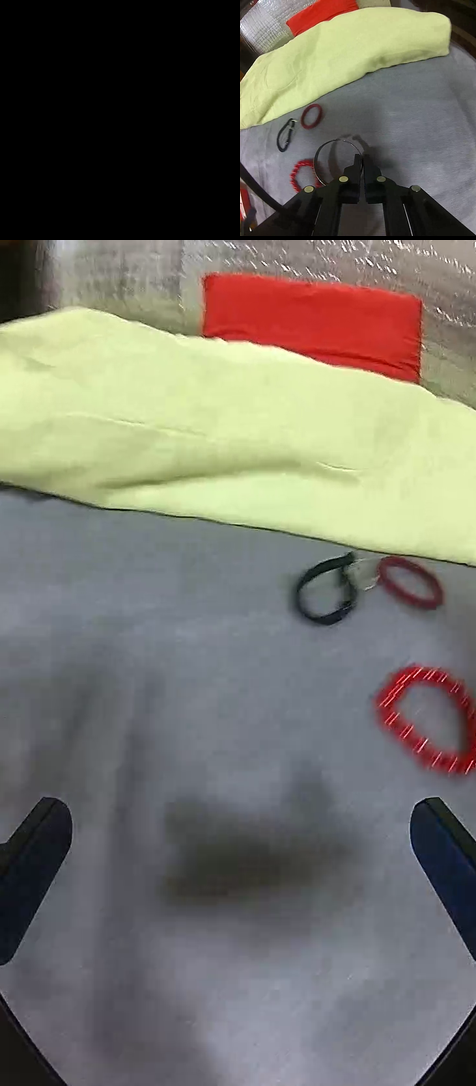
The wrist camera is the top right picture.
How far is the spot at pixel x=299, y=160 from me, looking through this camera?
15.4 centimetres.
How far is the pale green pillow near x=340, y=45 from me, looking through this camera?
16.8 centimetres.
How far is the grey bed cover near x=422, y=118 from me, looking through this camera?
13.1 centimetres.
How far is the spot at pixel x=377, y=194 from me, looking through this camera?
6.4 centimetres.
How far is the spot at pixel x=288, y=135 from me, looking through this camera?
17.6 centimetres.
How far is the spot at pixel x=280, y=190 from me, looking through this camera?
13.8 centimetres.
